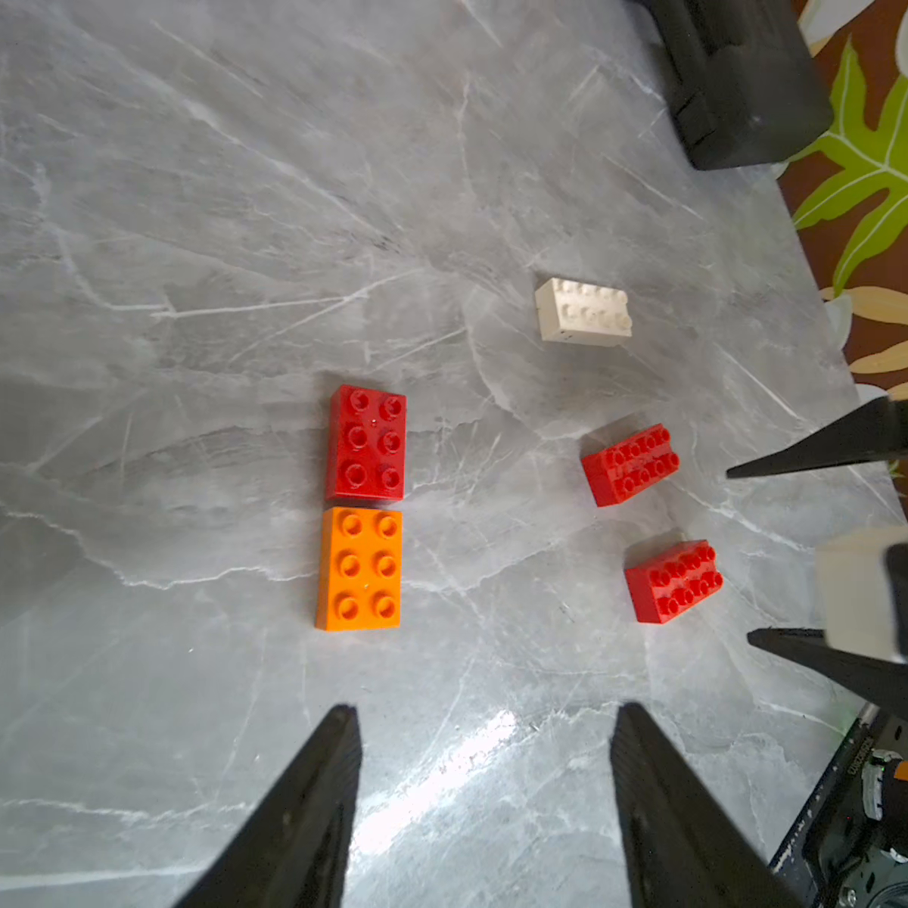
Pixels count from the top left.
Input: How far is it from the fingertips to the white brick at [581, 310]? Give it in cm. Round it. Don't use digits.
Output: twenty-seven centimetres
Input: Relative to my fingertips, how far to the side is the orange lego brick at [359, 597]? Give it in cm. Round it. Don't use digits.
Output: five centimetres left
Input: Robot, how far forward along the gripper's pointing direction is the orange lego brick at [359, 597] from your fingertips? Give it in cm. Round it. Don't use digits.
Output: ten centimetres
